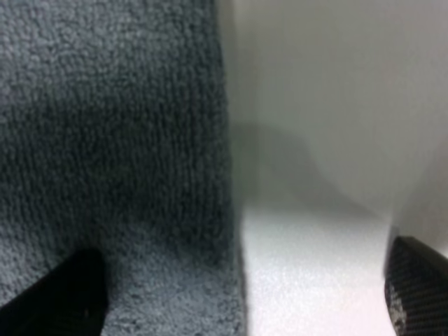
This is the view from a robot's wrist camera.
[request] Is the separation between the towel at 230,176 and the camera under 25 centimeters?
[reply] Yes
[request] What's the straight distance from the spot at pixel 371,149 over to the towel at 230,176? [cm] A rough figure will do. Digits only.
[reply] 3
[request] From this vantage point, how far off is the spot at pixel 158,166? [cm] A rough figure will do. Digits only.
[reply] 10
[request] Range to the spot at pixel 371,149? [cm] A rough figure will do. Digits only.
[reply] 10
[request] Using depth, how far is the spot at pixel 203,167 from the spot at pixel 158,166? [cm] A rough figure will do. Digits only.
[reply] 1
